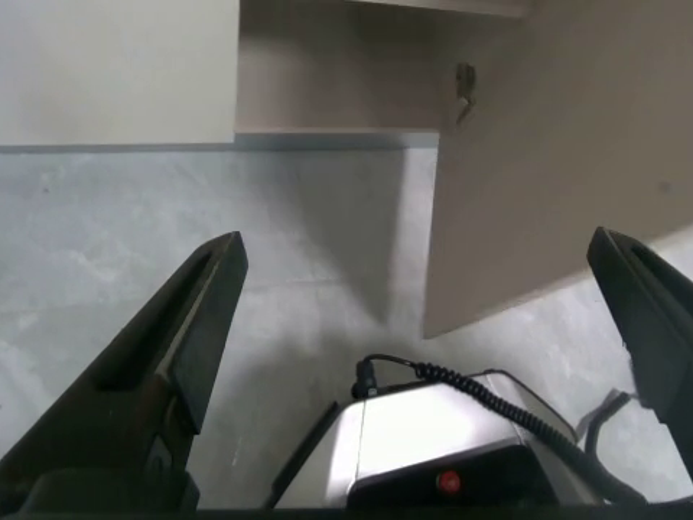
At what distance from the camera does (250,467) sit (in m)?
0.772

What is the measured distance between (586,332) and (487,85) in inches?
23.06

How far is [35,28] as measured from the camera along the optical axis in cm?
50.0

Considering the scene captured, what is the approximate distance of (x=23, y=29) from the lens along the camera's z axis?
0.500 m

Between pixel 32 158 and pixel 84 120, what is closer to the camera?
pixel 84 120

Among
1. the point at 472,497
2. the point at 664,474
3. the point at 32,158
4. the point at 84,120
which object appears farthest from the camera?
the point at 664,474

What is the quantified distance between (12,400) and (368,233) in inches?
24.49

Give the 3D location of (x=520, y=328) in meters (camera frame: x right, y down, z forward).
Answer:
(0.359, 0.141, 0.934)

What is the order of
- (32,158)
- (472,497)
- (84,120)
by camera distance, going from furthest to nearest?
(32,158)
(84,120)
(472,497)

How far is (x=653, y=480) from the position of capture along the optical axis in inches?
36.08

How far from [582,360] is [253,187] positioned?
766 mm

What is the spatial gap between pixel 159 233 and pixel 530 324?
0.730 meters

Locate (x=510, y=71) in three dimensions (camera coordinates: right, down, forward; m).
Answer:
(0.243, -0.279, 0.674)

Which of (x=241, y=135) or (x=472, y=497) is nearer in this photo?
(x=472, y=497)

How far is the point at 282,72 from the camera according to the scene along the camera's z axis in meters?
0.828

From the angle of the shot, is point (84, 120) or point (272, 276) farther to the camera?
point (272, 276)

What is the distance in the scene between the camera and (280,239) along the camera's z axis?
0.864 meters

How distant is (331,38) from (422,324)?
562mm

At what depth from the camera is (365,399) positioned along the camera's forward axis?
0.591m

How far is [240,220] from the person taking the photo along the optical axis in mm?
851

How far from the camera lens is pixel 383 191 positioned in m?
0.938

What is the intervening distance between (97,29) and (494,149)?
53.0 cm

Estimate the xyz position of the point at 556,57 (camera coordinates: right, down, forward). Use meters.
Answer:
(0.271, -0.262, 0.582)
